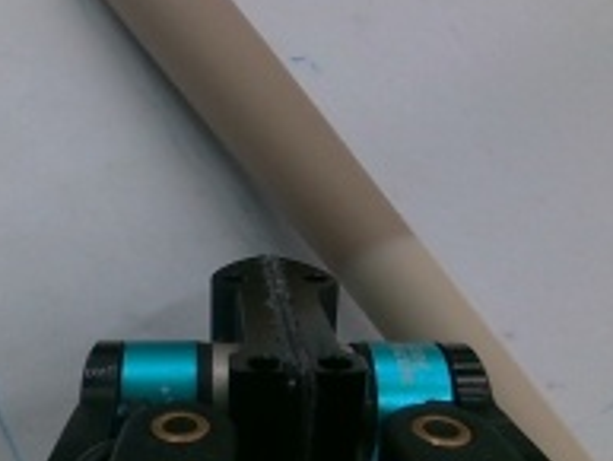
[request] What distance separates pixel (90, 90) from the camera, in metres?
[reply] It's roughly 0.140 metres from the lens.
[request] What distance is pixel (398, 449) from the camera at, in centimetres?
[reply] Close to 6.7 centimetres.
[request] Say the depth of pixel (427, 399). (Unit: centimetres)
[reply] Pixel (427, 399) sits about 8.0 centimetres away.
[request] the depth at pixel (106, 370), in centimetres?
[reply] Pixel (106, 370) sits about 7.7 centimetres away.
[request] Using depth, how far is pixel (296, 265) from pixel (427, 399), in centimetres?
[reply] Just about 2.7 centimetres.
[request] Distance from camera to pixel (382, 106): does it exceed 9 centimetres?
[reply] Yes
